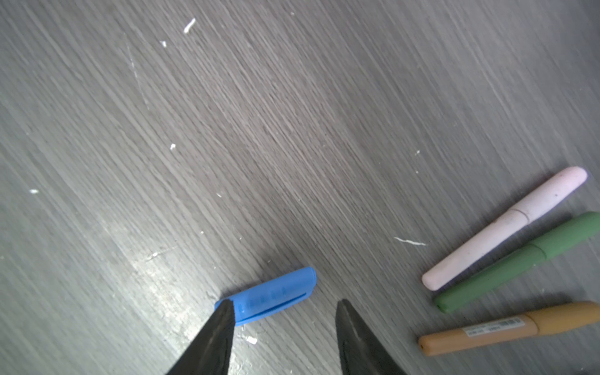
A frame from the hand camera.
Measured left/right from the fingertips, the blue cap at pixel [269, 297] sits 0.3 inches left.
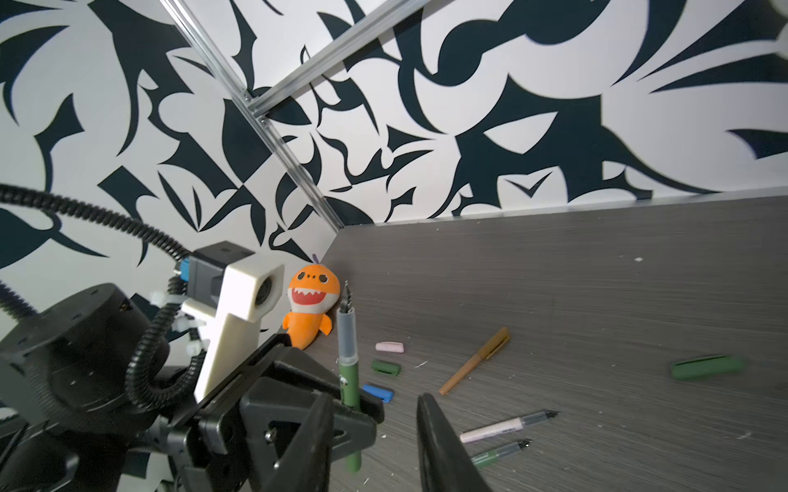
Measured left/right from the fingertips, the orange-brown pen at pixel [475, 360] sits 6.1 inches right.
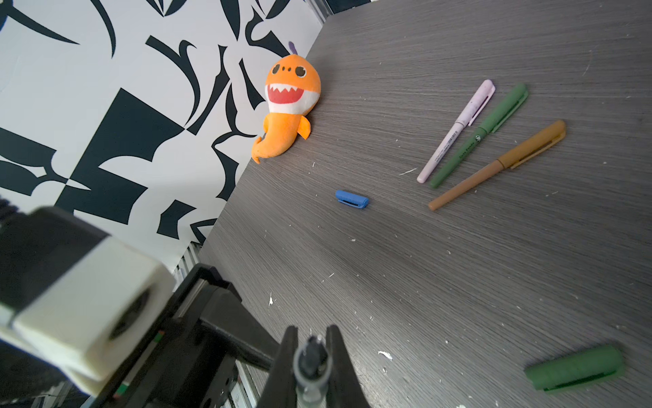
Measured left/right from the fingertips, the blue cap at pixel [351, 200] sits 2.5 inches right.
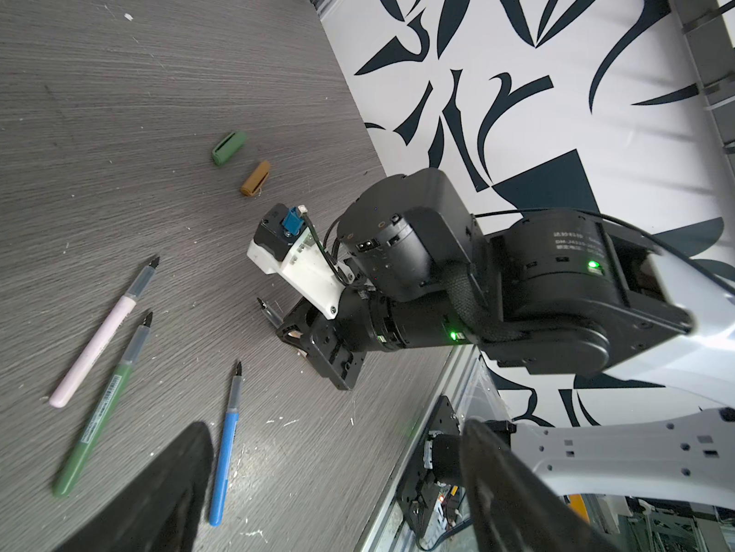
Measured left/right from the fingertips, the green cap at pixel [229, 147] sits 4.6 inches left.
